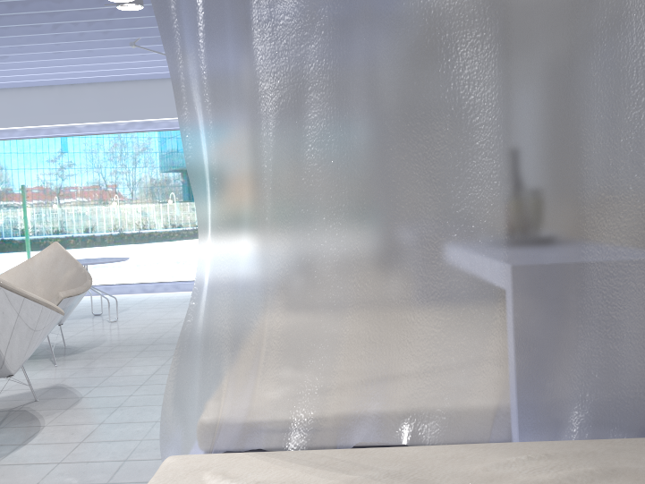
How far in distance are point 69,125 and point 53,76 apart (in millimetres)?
712

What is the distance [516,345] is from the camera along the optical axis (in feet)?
5.79

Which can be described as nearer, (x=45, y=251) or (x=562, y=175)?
(x=562, y=175)

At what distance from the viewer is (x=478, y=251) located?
1769 mm

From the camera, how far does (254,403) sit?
1.84 metres

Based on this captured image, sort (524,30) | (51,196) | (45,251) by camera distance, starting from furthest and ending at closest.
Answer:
(51,196) > (45,251) > (524,30)

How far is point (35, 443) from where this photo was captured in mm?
3204

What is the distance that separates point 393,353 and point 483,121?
1.83 ft

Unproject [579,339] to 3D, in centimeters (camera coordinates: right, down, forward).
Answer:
(58, 22, 183)

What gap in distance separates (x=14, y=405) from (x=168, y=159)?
23.6 ft

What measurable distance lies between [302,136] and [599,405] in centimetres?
90

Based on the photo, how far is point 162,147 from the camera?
1077 centimetres

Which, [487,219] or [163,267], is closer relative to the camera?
[487,219]

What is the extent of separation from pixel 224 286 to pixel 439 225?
503 millimetres

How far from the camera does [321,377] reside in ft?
5.84

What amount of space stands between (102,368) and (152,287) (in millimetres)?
4514

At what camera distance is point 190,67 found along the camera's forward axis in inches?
71.1

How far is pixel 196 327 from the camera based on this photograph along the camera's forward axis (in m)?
1.85

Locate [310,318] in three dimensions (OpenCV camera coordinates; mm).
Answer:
(-27, 175, 1801)

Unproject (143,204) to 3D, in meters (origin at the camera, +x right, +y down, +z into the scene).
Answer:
(-2.46, -0.52, 10.81)

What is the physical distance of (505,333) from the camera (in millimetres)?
1755

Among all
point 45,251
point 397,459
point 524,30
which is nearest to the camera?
point 397,459

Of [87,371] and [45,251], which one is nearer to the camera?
[87,371]
